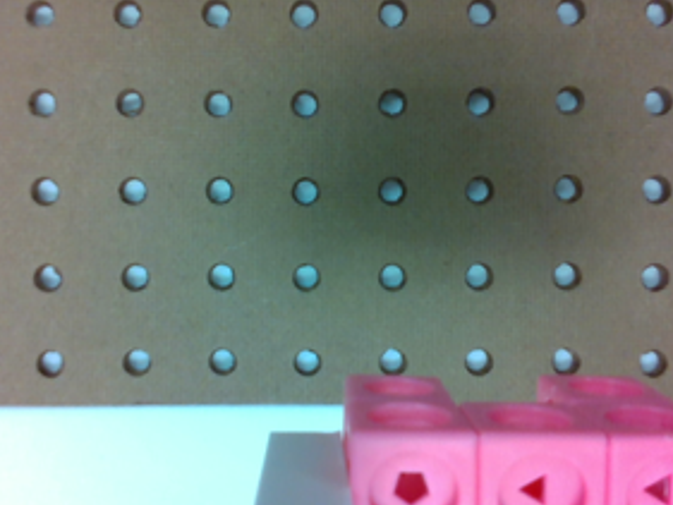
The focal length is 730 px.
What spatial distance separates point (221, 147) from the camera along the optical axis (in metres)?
0.213

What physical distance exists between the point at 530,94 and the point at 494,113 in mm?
11

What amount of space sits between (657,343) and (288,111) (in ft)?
0.415

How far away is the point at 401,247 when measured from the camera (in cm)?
21.5

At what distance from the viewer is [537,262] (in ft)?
0.705

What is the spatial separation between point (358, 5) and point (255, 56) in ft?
0.107

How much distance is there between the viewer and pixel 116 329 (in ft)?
0.706

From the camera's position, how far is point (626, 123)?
8.41 inches

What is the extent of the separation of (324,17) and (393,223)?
0.062 m

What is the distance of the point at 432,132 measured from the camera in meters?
0.213

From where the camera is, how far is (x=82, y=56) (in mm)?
212

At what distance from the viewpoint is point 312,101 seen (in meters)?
0.215

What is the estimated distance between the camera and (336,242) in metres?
0.214

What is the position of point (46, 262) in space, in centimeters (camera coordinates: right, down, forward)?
(-8.4, 0.3, 21.4)

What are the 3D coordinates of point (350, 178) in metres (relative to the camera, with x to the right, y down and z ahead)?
(0.004, -0.022, 0.214)

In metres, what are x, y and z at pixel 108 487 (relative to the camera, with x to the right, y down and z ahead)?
(-0.068, 0.070, 0.218)

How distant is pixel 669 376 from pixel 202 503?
0.142 m

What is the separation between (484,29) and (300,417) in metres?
0.125
